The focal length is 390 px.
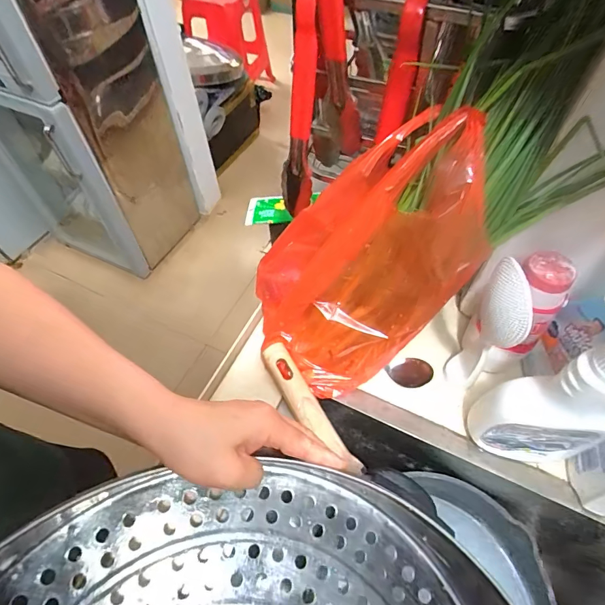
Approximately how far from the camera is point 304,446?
297 mm

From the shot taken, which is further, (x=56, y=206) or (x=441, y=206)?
(x=56, y=206)

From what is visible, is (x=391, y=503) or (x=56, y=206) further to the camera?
(x=56, y=206)

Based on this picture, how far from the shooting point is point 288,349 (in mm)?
443

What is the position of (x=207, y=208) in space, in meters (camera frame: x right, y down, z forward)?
(-0.405, -0.400, 1.682)

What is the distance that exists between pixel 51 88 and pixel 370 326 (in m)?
0.999

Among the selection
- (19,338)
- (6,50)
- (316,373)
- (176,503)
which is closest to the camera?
(19,338)

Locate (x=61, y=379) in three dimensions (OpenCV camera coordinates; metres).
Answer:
(-0.172, 0.055, 0.282)

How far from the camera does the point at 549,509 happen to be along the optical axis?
0.425m

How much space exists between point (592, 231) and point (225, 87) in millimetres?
1737

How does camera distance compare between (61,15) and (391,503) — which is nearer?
(391,503)

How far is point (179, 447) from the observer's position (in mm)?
272

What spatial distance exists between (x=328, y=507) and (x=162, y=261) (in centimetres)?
155.3

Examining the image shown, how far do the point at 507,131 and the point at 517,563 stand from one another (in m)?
0.470

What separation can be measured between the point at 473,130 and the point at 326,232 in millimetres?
162

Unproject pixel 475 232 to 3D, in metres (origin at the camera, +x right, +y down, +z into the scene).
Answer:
(0.145, -0.059, 0.330)

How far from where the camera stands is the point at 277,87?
2.569m

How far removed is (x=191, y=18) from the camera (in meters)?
2.047

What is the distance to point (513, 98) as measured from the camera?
304 mm

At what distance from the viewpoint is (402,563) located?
1.277 ft

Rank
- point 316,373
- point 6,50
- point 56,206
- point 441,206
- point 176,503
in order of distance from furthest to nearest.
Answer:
point 56,206, point 6,50, point 316,373, point 176,503, point 441,206

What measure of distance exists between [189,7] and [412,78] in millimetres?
2272

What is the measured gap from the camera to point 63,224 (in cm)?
162.1
